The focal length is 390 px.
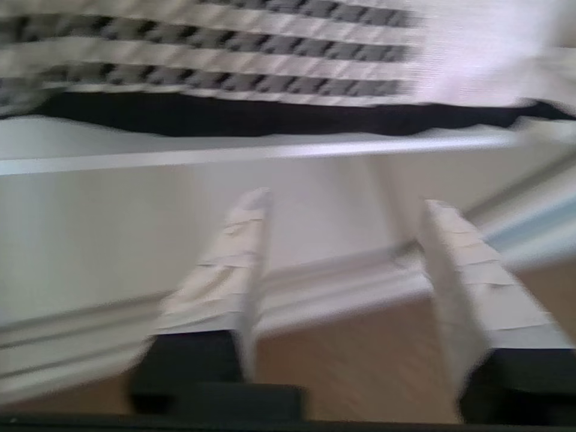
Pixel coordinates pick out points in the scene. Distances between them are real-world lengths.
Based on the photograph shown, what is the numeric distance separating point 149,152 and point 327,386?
0.658 m

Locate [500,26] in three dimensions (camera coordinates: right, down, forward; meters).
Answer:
(0.167, -0.149, 0.295)

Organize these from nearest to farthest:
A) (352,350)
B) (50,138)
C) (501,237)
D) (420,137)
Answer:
(50,138) < (420,137) < (501,237) < (352,350)

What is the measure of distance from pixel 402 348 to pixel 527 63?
689mm

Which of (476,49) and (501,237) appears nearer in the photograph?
(476,49)

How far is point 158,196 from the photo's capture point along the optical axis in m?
0.749

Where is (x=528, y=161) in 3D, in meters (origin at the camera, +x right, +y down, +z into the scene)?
(0.369, -0.083, 0.568)

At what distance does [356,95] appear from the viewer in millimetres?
276

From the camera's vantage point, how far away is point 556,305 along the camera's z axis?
1.041m

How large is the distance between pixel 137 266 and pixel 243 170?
289 millimetres

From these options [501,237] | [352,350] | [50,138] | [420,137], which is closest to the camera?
[50,138]

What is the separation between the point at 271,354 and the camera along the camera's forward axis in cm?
77.1

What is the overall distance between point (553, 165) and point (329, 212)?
1.460ft

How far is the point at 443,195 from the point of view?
77.1 centimetres

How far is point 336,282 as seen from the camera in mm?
800

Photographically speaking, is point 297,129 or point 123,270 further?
point 123,270

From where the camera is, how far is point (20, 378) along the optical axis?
0.563m

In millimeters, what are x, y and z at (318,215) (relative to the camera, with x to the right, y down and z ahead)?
(71, -3, 852)

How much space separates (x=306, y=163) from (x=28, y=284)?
0.569m

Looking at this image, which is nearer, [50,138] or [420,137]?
[50,138]

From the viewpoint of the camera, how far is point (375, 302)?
81.3cm

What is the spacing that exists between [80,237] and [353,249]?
20.52 inches

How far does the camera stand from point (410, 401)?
0.815 m
